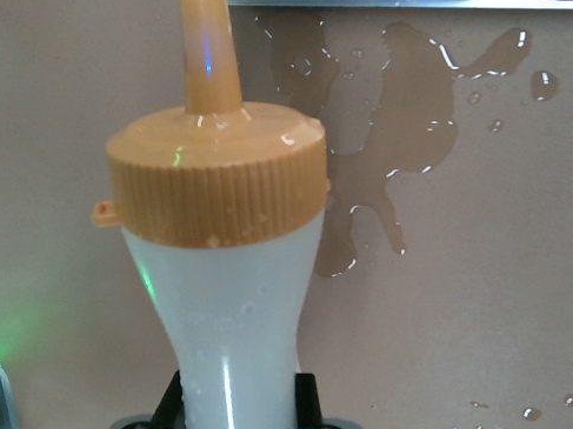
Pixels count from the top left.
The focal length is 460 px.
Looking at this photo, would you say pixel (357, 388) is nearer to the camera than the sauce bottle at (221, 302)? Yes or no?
No.
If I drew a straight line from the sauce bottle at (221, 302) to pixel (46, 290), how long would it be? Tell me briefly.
The segment joining the sauce bottle at (221, 302) and pixel (46, 290) has a length of 34.3 cm.
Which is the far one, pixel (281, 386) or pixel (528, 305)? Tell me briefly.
Between pixel (281, 386) and pixel (528, 305), the more distant from the lens is pixel (528, 305).
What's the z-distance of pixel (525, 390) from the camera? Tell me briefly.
The range from the camera to pixel (525, 390) is 29.3 cm.
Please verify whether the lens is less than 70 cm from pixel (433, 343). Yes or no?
Yes.
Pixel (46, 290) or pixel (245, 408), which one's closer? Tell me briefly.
For pixel (245, 408) versus pixel (46, 290), closer to the camera is pixel (245, 408).
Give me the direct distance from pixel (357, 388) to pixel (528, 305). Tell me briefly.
The distance of pixel (357, 388) from pixel (528, 305) is about 13.3 cm.
